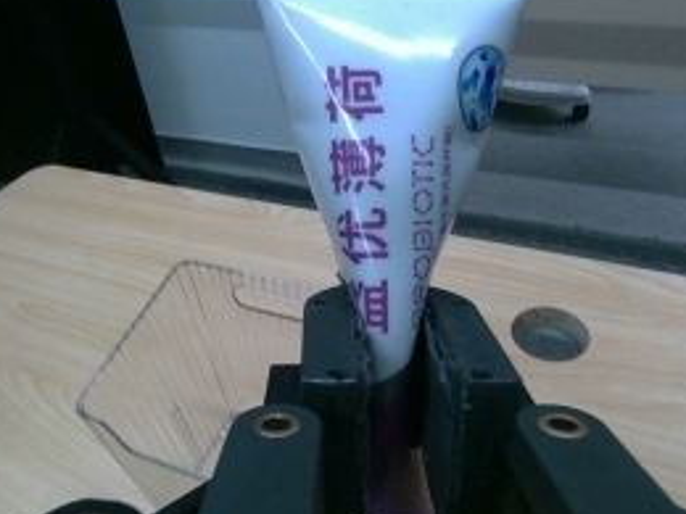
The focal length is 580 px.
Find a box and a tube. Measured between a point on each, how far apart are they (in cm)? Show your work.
Box: pixel (175, 365), depth ≈ 29.1 cm
Tube: pixel (389, 180), depth ≈ 7.9 cm
Difference in the image plane ≈ 10.1 cm
Depth difference = 29.1 - 7.9 = 21.2 cm
Straight-line distance = √(difference in the image plane² + depth difference²) = √(10.1² + 21.2²) = 23.5 cm
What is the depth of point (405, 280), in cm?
8.5
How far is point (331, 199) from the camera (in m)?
0.082
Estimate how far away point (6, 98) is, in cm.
134.6
